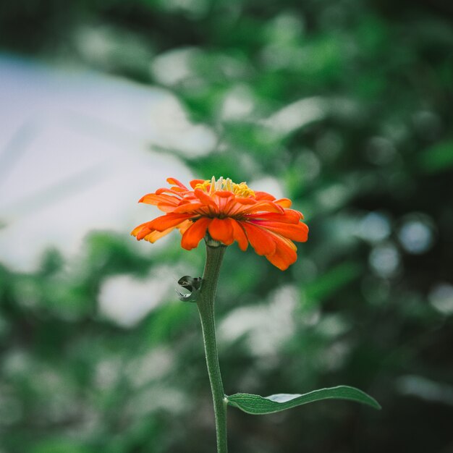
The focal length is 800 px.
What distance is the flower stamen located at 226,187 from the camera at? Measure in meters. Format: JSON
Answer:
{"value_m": 0.299}
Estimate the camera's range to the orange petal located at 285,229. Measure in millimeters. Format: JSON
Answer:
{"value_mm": 279}
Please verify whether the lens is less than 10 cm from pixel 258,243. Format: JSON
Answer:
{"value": false}
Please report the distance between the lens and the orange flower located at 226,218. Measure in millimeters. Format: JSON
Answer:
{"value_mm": 272}
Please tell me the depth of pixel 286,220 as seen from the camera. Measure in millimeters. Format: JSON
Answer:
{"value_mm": 278}
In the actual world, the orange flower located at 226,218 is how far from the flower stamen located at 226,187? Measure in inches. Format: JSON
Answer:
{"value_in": 1.2}
